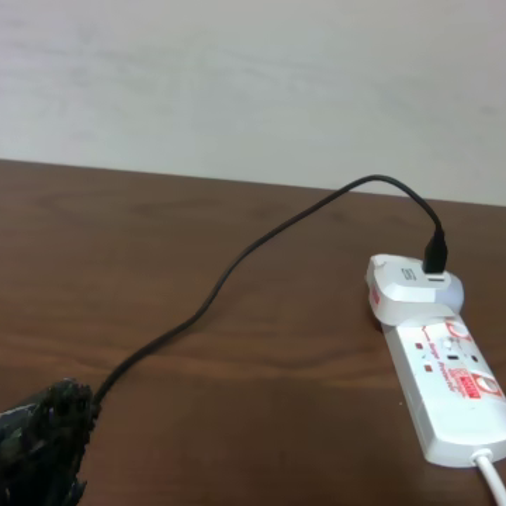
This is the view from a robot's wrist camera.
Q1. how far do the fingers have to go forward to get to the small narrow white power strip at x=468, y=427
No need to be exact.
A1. 13 centimetres

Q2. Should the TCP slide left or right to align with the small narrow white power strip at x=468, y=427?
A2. right

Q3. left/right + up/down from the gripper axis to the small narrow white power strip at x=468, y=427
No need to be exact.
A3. right by 10 centimetres, down by 14 centimetres

